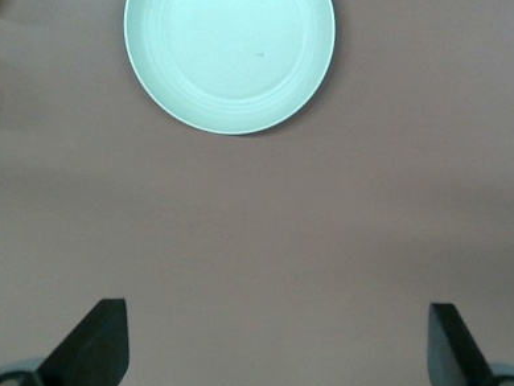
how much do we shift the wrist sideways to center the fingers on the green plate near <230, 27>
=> Best guess: 0.080 m left.
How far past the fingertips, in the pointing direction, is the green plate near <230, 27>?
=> Looks like 0.419 m.
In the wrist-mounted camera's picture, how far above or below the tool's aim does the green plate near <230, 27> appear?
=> Estimate: 0.123 m up.
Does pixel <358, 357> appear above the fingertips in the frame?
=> No.
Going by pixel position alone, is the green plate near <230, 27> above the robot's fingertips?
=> Yes.
